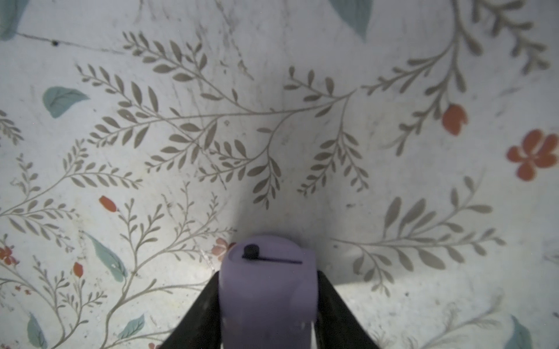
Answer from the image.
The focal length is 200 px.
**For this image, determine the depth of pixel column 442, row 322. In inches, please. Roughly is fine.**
4

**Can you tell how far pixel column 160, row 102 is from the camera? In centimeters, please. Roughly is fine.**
8

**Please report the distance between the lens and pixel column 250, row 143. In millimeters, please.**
83

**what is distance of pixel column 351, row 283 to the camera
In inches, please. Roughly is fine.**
4

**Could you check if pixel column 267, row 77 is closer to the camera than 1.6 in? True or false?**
False

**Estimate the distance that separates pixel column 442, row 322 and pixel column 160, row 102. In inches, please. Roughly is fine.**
6

